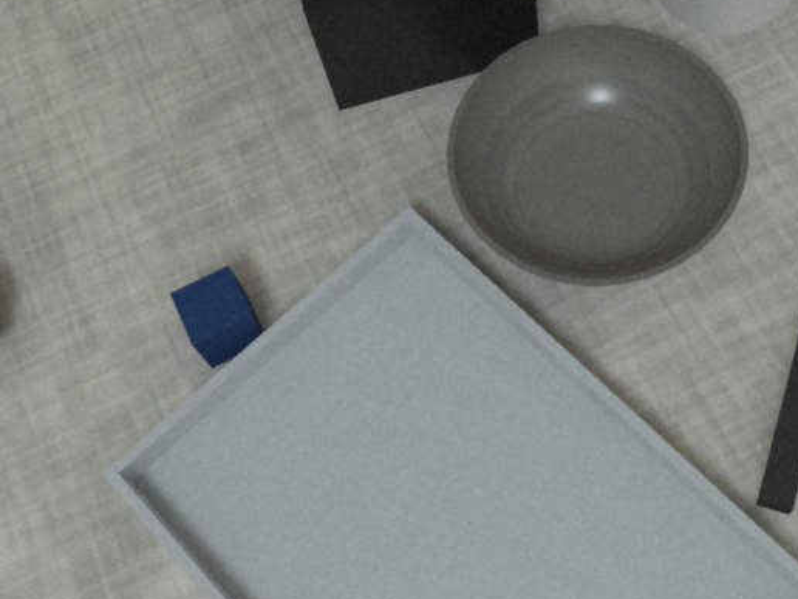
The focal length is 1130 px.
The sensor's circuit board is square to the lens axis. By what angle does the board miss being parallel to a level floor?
25 degrees
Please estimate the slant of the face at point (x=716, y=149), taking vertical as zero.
37 degrees
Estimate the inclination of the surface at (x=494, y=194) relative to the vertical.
49 degrees
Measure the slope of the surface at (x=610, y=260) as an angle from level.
35 degrees
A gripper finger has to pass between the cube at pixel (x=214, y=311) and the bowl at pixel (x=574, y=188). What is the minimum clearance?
9.6 centimetres
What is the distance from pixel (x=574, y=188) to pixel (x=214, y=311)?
16.6 centimetres
